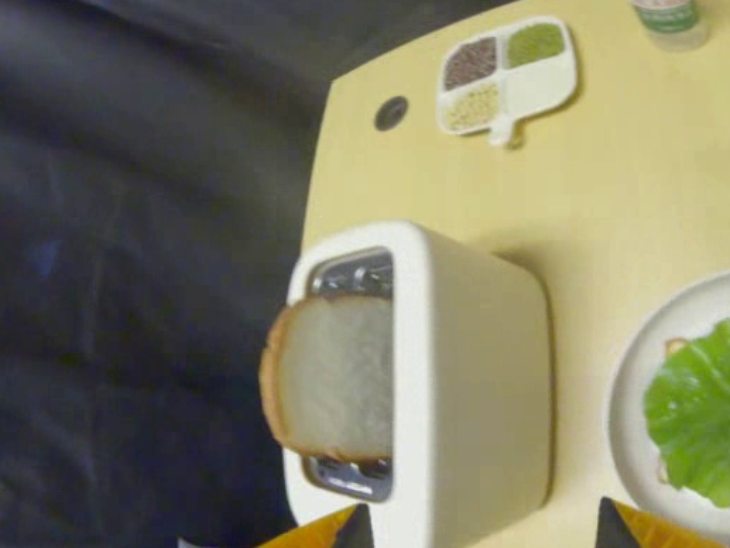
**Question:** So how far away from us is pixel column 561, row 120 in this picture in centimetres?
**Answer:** Estimated at 38.6 cm.

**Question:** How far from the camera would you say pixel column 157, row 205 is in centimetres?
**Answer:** Roughly 71.3 cm from the viewpoint.

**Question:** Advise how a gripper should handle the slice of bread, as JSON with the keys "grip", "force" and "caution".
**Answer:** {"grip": "pinch the exposed part of the slice across its flat faces", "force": "light", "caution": "pull it straight out of the slot so it doesn't tear, and keep clear of the metal inside"}

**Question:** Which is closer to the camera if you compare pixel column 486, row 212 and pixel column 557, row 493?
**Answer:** Pixel column 557, row 493 is in front.

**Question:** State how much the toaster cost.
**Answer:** I can't tell what the toaster cost from a photo.

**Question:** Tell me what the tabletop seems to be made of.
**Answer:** It looks like pale yellow wood or a wood-look laminate.

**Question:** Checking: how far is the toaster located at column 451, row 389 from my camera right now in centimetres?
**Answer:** That's 22.1 cm.

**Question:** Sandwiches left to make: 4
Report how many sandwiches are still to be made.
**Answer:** There are 4 sandwiches left to make.

